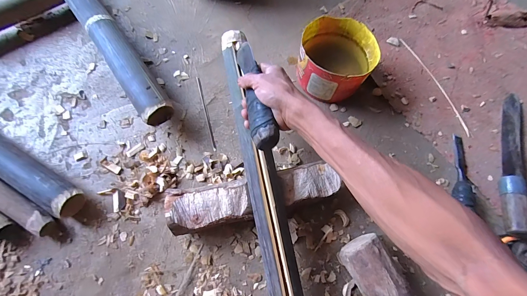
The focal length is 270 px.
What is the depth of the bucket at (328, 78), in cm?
59.0
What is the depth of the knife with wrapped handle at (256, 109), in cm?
40.5
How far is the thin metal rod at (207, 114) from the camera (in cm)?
59.1
